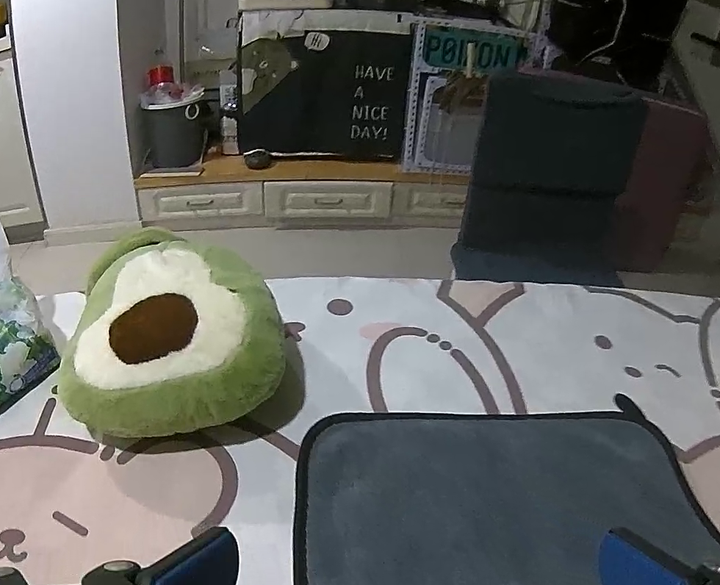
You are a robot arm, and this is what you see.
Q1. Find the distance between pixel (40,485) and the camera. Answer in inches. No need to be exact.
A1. Approx. 13 inches.

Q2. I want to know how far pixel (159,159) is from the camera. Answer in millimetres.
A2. Approx. 1985 millimetres.

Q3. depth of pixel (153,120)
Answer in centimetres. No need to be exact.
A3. Approx. 189 centimetres.

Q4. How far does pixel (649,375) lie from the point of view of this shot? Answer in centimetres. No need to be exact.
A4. Approx. 46 centimetres.

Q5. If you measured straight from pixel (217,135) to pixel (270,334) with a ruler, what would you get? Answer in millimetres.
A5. Approx. 1911 millimetres.

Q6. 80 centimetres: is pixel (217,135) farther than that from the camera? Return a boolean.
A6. True

